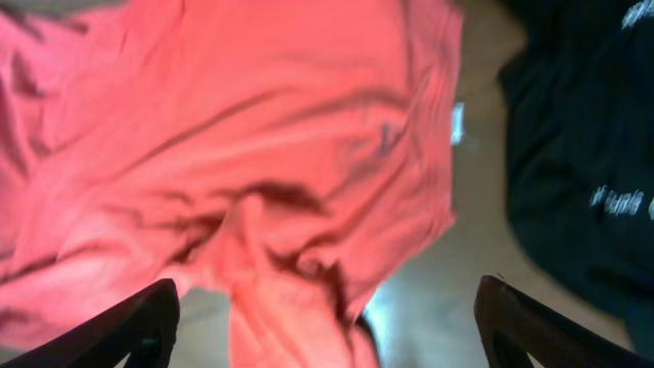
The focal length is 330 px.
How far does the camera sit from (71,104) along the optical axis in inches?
15.99

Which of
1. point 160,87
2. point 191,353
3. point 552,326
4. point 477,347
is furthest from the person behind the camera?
point 191,353

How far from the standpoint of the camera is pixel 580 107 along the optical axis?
0.278m

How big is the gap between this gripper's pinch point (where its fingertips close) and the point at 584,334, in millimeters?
60

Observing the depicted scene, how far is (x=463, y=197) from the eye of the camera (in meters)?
0.328

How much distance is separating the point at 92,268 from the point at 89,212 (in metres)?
0.074

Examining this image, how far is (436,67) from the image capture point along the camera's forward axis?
1.050 ft

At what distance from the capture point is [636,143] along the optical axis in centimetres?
27.1

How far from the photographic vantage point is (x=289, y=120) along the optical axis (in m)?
0.351

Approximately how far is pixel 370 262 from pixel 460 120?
17.0 centimetres

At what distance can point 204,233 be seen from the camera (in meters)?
0.385

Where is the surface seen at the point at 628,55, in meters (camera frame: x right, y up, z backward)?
(0.251, 0.104, -0.270)

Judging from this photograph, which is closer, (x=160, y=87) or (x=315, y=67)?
(x=315, y=67)

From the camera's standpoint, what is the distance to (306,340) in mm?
365

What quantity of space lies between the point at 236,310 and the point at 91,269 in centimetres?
20.5

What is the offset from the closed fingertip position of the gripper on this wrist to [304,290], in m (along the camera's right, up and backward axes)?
(-0.021, -0.078, -0.252)

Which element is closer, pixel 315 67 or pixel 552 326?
pixel 552 326

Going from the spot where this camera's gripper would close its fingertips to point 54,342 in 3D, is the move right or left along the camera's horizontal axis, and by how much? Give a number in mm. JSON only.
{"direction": "left", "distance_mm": 49}

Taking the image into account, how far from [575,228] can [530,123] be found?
0.103 metres

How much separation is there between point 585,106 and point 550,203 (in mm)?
87

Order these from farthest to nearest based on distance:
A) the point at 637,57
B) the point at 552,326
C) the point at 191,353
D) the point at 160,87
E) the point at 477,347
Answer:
the point at 191,353 > the point at 160,87 > the point at 477,347 > the point at 637,57 > the point at 552,326

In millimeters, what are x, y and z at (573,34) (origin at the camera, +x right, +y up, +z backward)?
(211, 125, -277)

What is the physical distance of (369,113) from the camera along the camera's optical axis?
1.098 ft

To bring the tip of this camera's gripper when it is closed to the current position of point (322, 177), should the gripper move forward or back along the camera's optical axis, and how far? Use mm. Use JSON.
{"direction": "forward", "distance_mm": 257}

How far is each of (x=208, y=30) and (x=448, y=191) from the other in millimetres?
304

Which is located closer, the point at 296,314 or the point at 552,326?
the point at 552,326

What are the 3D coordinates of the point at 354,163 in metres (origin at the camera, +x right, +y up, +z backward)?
(0.031, 0.020, -0.345)
